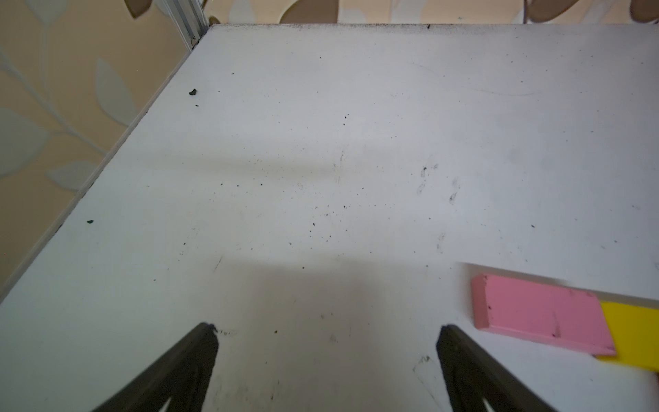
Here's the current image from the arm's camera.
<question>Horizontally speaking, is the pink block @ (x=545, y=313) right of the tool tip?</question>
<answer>Yep</answer>
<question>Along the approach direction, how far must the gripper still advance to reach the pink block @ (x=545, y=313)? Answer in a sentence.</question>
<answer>Along the tool axis, the pink block @ (x=545, y=313) sits beyond the tool tip by 2.4 cm.</answer>
